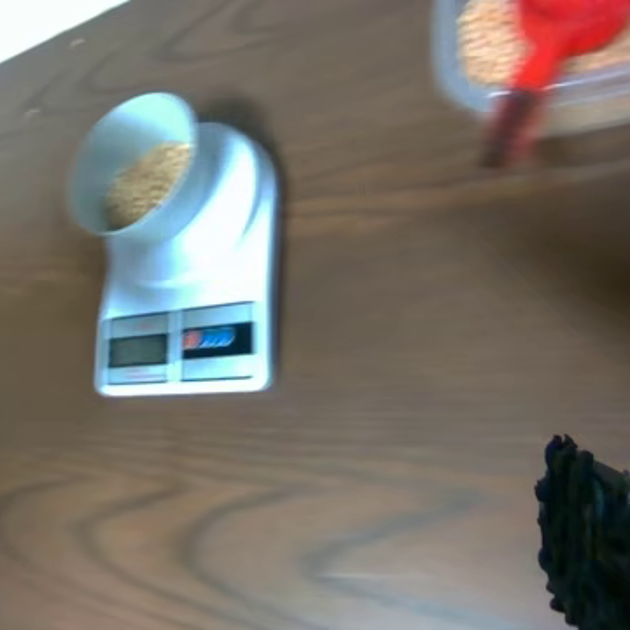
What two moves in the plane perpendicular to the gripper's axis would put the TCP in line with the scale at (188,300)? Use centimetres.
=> To line the gripper up with the scale at (188,300) in its own frame, it should move 4.2 cm to the left and 10.0 cm down.
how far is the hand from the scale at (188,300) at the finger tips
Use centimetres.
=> approx 34.4 cm
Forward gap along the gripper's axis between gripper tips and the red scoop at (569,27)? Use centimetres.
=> Estimated 26.0 cm.
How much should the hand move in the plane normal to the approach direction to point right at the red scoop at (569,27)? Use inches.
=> Go 6.7 in to the right and 3.3 in up.
